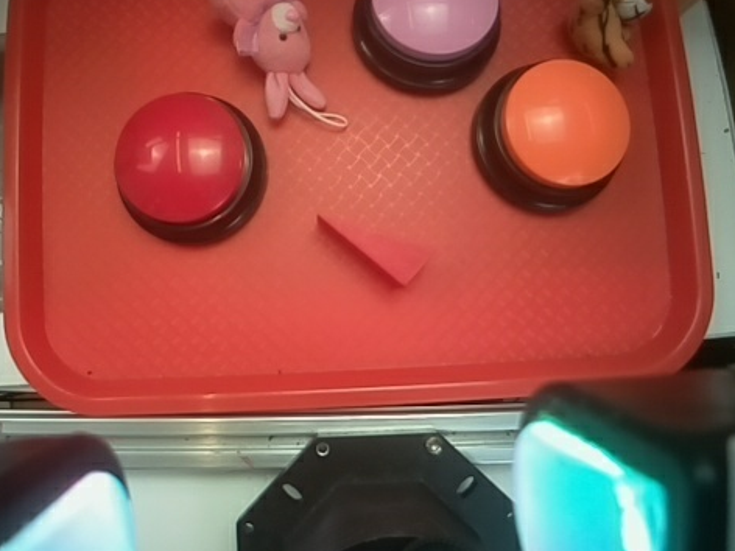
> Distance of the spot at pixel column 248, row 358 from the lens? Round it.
I'd say 29 cm.
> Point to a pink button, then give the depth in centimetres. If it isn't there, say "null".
column 433, row 3, 28 cm
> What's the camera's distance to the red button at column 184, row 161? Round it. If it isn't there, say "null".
I'd say 27 cm.
